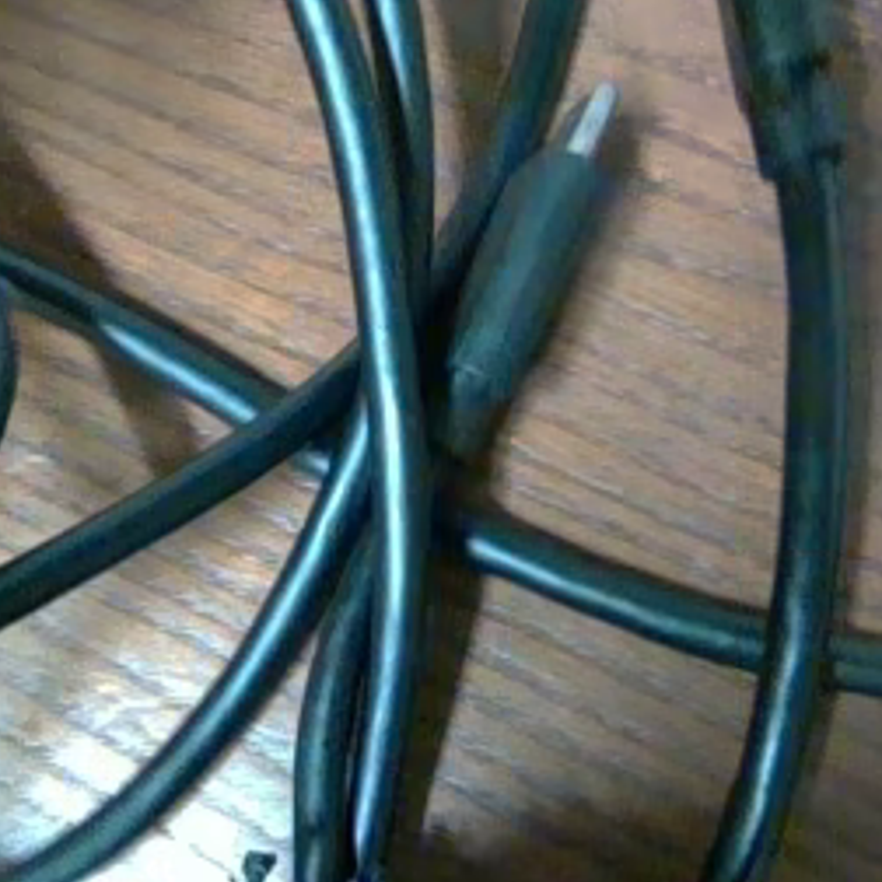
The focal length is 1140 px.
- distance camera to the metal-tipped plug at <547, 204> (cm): 10
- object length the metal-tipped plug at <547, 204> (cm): 4
